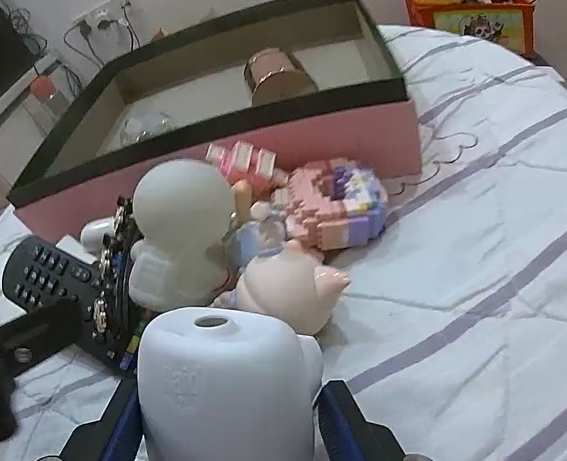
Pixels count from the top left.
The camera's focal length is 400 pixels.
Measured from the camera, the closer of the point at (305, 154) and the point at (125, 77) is the point at (305, 154).
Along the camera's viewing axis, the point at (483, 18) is 809 mm out.
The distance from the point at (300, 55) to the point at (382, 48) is 165 mm.
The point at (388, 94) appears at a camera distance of 187 mm.
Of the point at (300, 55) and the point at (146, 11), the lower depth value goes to the point at (300, 55).
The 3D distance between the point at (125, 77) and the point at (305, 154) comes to 306 mm.
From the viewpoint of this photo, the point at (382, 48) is 220 mm away.
